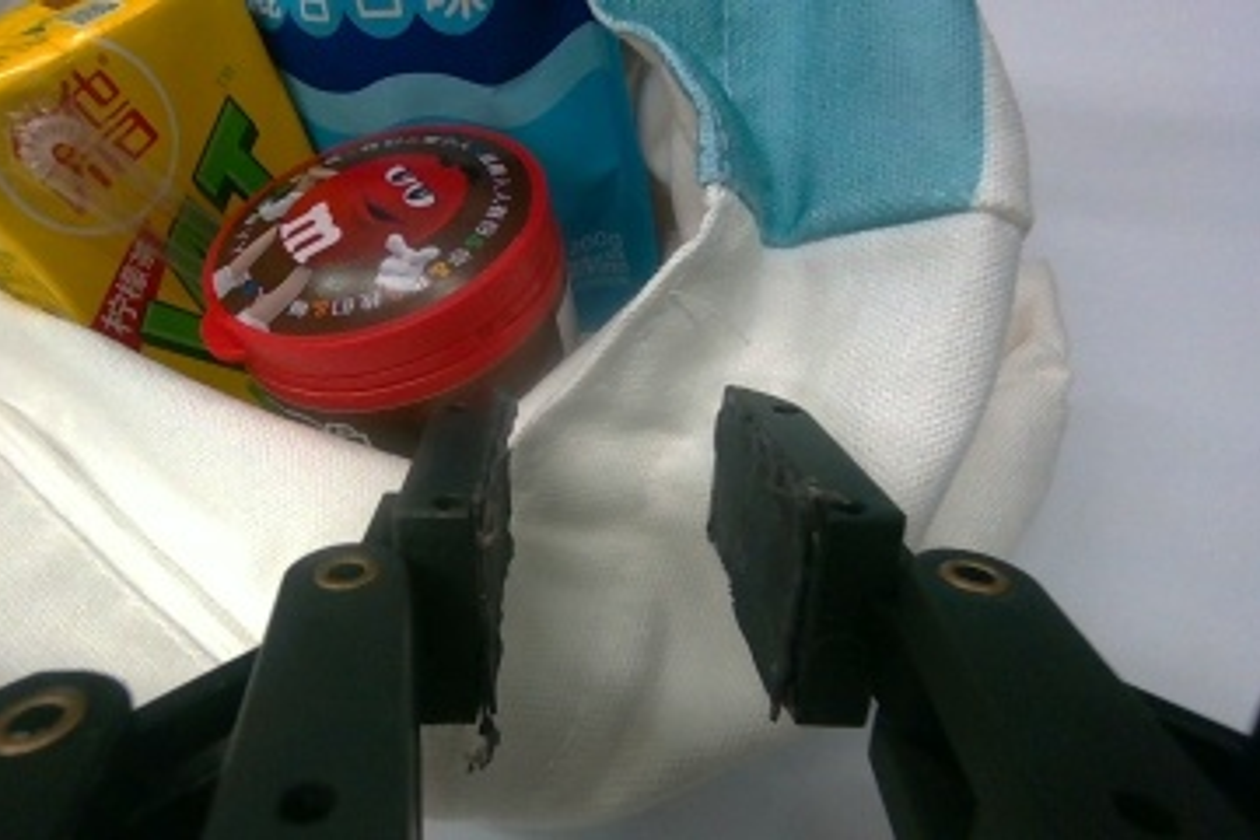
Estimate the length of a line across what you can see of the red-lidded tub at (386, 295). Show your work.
Real span ≈ 5.7 cm
Edge pixels: (247, 366), (547, 207)
Apparent span = √((547 - 247)² + (366 - 207)²) = 340 px
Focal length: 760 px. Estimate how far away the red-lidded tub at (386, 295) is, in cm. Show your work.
Distance = focal length × real span / apparent span = 760 × 5.7 / 340 = 12.7 cm
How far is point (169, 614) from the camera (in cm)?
11.4
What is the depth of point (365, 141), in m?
0.152
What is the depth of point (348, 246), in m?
0.129
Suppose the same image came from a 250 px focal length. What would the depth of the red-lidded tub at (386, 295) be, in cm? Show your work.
Distance = focal length × real span / apparent span = 250 × 5.7 / 340 = 4.2 cm
